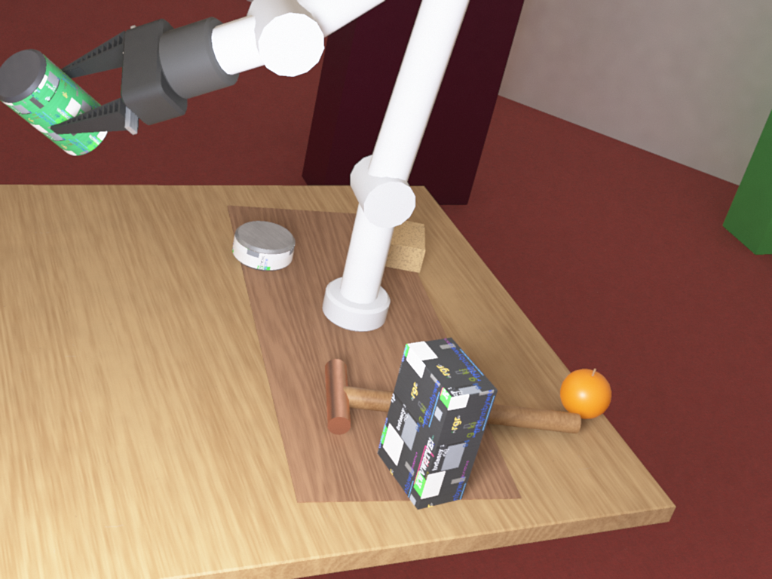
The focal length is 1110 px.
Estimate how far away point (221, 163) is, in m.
3.309
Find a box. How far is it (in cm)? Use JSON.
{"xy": [436, 421], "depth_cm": 114.5}
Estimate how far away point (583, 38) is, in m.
4.026
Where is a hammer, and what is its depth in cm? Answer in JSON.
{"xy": [381, 400], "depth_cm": 131.2}
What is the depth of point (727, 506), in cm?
244.4
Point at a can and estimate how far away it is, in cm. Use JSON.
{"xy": [47, 99], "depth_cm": 117.0}
